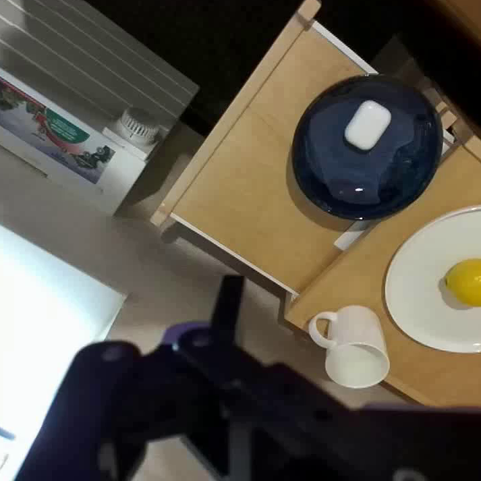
The small white block at (368, 124) is approximately 5cm in width.
The camera depth at the small white block at (368, 124) is 64cm.
